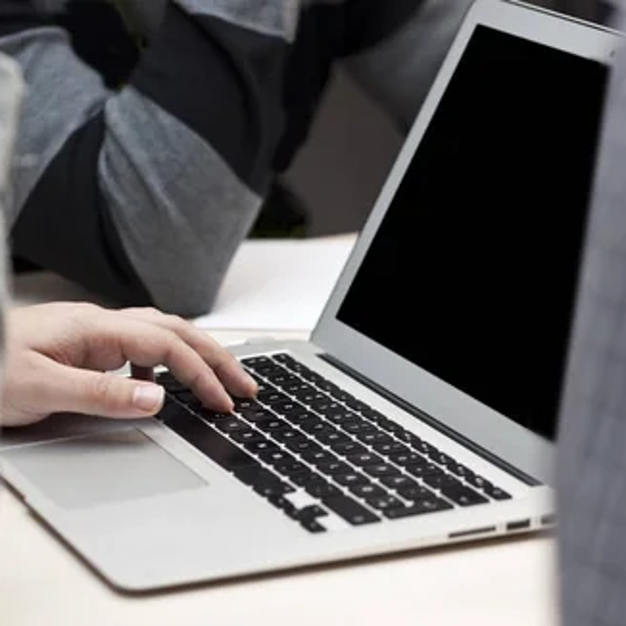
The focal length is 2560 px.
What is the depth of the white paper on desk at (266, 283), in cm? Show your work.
Endpoints: (197, 323), (356, 235)
Real size ≈ 11.9 cm
Apparent size = √((356 - 197)² + (323 - 235)²) = 182 px
Distance = focal length · real size / apparent size = 2560 · 11.9 / 182 = 167.4 cm
